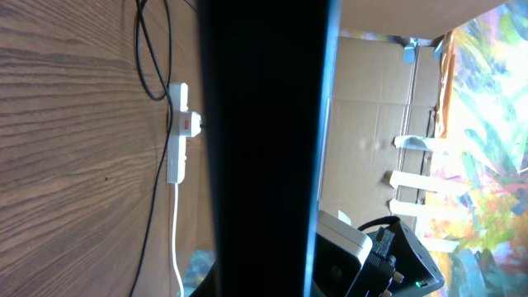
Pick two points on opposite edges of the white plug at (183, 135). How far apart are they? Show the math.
Physical span ≈ 20.0 cm
Endpoints: (182, 180), (186, 84)
Span in pixels = sqrt((186 - 182)^2 + (180 - 84)^2) = 96 px
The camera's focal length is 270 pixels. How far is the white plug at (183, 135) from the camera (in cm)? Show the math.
Distance from the camera = focal length * physical span / span in pixels = 270 * 20.0 / 96 = 56.2 cm
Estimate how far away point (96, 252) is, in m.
0.293
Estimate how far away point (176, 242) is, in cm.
66.3
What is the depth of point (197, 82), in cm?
77.8
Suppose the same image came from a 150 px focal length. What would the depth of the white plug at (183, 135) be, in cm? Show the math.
Distance from the camera = focal length * physical span / span in pixels = 150 * 20.0 / 96 = 31.2 cm
